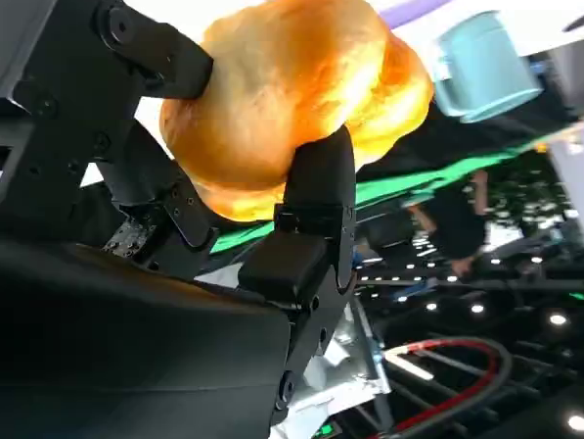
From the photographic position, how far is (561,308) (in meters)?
4.358

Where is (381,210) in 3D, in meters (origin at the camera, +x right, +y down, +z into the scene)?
(0.347, -0.036, 1.479)

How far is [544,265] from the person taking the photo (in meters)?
4.436

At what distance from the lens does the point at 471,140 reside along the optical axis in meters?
0.914

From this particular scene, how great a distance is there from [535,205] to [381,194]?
3.577 metres

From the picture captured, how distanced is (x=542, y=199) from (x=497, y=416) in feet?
6.934

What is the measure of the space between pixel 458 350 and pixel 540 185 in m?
2.224

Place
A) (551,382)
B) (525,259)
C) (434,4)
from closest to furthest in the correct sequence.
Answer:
(434,4), (551,382), (525,259)

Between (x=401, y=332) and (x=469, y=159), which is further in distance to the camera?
(x=401, y=332)

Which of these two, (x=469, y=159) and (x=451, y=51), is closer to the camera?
(x=451, y=51)

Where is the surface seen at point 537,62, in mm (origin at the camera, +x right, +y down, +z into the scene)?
(633, -406, 969)

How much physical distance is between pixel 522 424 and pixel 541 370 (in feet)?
2.722

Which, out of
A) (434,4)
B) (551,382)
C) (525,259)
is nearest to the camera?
(434,4)

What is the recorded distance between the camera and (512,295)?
4603 mm

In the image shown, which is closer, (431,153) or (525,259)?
(431,153)

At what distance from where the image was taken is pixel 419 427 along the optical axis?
342.5cm

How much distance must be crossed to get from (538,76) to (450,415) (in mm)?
3373

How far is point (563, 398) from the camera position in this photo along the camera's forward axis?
298.5 centimetres

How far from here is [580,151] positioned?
2099mm

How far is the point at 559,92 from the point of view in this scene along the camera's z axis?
97.5cm

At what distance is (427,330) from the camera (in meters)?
4.986

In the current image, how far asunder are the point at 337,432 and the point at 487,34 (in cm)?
409.6

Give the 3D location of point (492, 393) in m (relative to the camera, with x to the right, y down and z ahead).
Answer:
(1.851, 1.607, 3.498)
